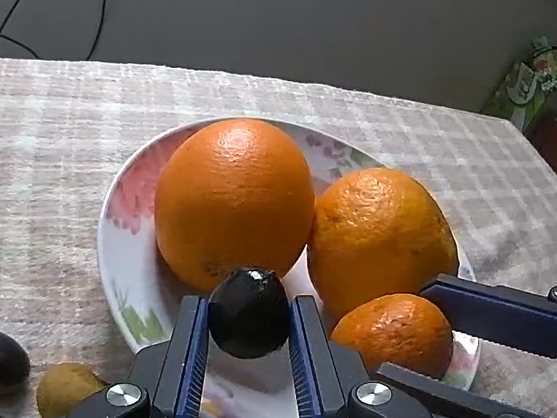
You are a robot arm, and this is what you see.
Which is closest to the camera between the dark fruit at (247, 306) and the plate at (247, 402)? dark fruit
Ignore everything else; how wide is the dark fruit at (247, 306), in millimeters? 21
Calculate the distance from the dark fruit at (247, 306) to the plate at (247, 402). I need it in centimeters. 5.1
